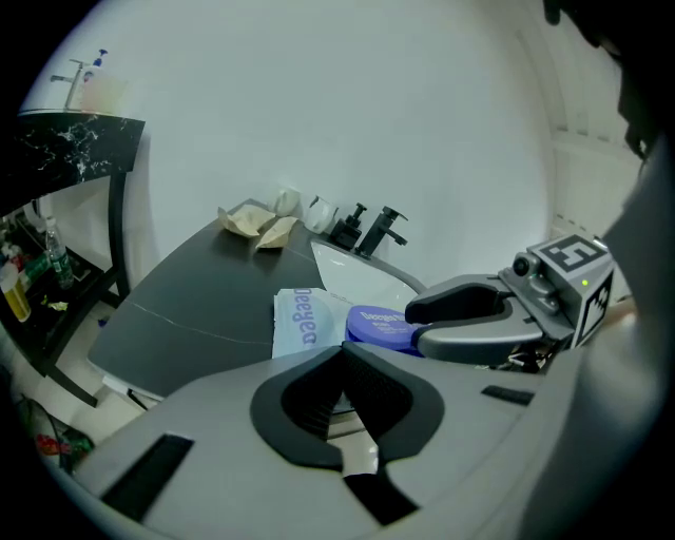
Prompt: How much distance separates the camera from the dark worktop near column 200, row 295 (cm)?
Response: Around 10.3 cm.

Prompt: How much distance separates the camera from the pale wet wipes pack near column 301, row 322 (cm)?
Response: I'd say 11.4 cm.

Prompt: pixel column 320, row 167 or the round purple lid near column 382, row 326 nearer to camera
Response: The round purple lid near column 382, row 326 sits closer.

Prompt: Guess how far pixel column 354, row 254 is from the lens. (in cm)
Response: The depth is 50.8 cm.

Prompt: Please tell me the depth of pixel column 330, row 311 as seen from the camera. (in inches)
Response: Roughly 5.4 in from the viewpoint.

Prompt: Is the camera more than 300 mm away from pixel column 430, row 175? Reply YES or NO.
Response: YES.

